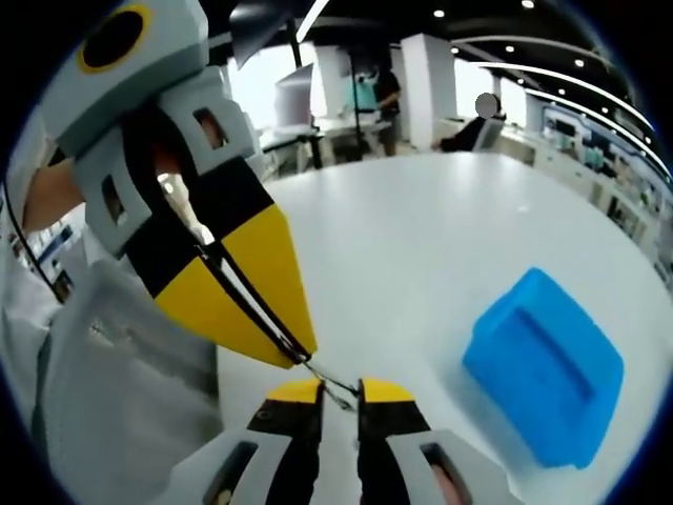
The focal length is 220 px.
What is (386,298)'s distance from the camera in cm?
23.6

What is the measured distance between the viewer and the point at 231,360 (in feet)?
0.64

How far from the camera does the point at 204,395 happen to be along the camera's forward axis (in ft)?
0.54

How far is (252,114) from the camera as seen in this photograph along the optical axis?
2907mm

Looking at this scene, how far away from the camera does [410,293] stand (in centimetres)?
23.7

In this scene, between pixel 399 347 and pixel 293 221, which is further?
pixel 293 221

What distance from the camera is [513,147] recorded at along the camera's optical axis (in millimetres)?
2160

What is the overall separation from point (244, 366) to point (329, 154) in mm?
2581

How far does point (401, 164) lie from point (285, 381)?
63.2cm

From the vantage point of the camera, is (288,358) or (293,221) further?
(293,221)

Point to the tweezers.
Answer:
(337,386)

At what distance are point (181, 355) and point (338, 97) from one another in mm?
4379

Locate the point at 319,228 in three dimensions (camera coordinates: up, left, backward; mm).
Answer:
(63, 33, -362)

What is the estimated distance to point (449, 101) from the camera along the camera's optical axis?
102.99 inches

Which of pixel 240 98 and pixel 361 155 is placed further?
pixel 240 98

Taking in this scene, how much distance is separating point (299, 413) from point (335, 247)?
0.26 m

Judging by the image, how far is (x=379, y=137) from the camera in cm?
214.4

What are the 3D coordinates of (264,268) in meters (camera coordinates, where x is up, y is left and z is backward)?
(0.000, 0.021, -0.060)
